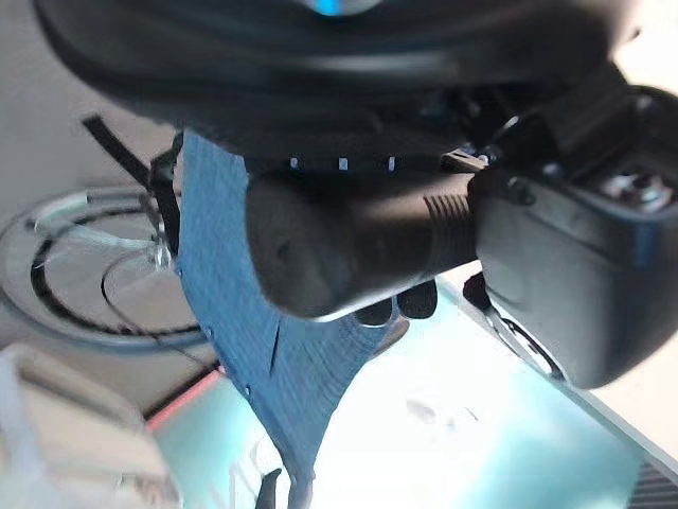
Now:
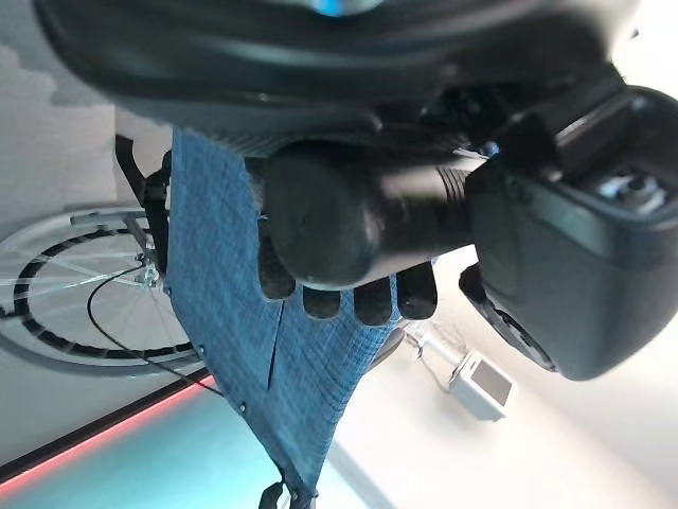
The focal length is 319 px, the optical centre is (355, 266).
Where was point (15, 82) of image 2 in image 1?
[31, 58]
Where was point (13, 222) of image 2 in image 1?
[29, 198]
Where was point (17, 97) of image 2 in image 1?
[33, 73]
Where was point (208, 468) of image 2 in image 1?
[213, 443]
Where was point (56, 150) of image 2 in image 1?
[72, 128]
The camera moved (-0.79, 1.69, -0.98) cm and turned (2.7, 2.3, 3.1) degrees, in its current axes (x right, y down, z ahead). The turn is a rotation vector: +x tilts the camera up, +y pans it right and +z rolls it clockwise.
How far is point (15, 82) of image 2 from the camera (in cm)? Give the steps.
Same point in image 1: (31, 58)
Lens distortion: too large to triangulate
Depth by eye ~ 51.6 cm
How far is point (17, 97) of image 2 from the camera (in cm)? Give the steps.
Same point in image 1: (33, 73)
Lens distortion: too large to triangulate
Depth by eye ~ 53.0 cm
